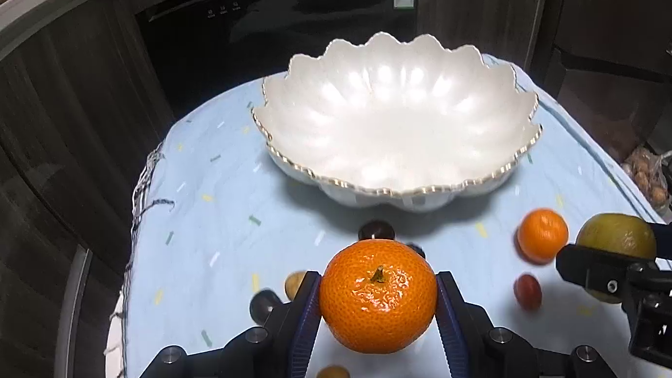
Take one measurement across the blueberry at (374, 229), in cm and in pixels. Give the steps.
Real size ≈ 2.7 cm
Edges: (358, 230), (393, 229)
Apparent size = √((393 - 358)² + (230 - 229)²) = 35 px
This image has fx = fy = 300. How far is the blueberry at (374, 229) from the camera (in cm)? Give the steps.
Distance from the camera = focal length × real size / apparent size = 300 × 2.7 / 35 = 23.1 cm
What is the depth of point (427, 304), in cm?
10.2
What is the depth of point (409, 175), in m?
0.278
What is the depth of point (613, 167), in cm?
28.3
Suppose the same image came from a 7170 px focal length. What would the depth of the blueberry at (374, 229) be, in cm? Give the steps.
Distance from the camera = focal length × real size / apparent size = 7170 × 2.7 / 35 = 553.1 cm
